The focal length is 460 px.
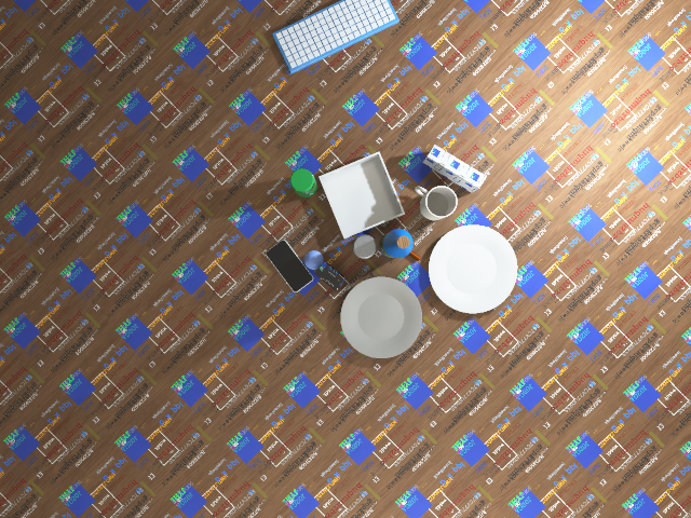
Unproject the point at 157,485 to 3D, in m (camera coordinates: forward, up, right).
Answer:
(1.386, -0.685, -0.570)

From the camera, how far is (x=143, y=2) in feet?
4.515

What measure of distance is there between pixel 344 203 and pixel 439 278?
0.362 metres

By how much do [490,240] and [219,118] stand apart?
889mm

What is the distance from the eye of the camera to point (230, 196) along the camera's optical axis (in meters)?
1.378

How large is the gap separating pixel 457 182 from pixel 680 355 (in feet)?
2.773

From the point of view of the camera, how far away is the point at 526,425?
137.4cm

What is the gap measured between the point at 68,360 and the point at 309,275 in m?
0.775

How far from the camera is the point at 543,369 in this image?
137.2 cm

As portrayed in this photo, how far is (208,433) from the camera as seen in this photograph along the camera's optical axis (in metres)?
1.383

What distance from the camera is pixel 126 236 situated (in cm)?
138.1

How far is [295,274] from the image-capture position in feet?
4.492

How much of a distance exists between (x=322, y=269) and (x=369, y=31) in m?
0.719

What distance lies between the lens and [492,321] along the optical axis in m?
1.373

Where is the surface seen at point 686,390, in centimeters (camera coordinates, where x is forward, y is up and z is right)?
(136.8, -39.2, 101.8)

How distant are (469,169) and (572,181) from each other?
0.343 meters

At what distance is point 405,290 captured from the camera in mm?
1356

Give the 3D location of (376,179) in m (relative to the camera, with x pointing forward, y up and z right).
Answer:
(1.370, 0.238, 0.092)
